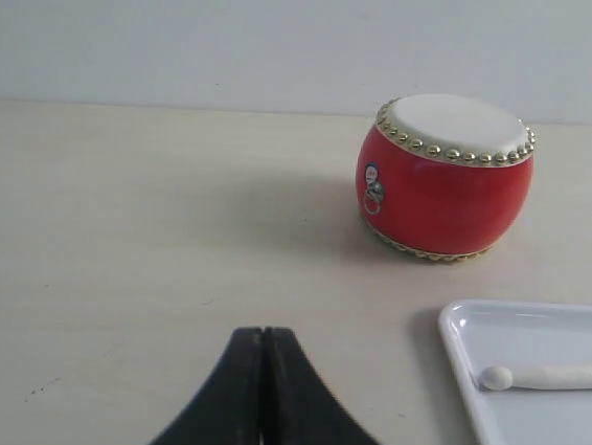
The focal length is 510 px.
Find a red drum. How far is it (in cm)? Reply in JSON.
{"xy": [446, 179], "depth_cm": 38.5}
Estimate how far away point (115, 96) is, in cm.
67.2
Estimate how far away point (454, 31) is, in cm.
63.5
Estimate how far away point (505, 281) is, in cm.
42.4
